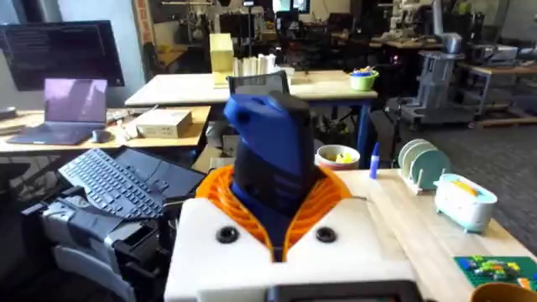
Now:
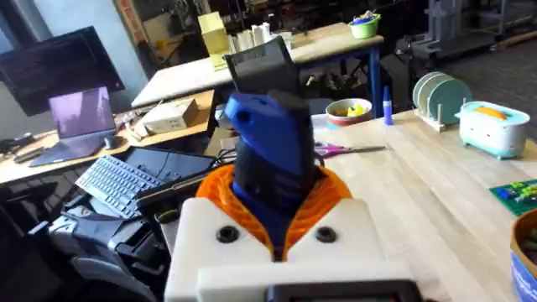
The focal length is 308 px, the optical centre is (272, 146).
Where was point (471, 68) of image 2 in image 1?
[449, 139]
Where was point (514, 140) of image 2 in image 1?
[481, 217]
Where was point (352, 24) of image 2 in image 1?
[352, 75]
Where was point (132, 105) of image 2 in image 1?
[126, 103]
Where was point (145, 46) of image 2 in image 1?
[150, 49]
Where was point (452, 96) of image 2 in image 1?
[434, 164]
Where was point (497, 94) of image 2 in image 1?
[469, 168]
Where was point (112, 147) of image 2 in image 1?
[98, 140]
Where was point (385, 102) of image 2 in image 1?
[373, 157]
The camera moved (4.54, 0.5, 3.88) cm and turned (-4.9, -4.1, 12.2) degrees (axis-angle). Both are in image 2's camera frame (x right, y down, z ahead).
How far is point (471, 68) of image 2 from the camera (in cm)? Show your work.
Same point in image 1: (449, 139)
Lens distortion: small
Corrected for the turn = (449, 139) rotated by (4.9, 4.1, -12.2) degrees = (473, 70)
Parallax in x = 473 - 471 = 2 px, too small to triangulate
Depth by eye ≈ 319.2 cm
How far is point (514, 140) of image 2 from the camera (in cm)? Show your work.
Same point in image 1: (481, 217)
Lens distortion: small
Corrected for the turn = (481, 217) rotated by (4.9, 4.1, -12.2) degrees = (521, 143)
Parallax in x = 521 - 514 = 7 px, too small to triangulate
Depth by eye ≈ 64.8 cm
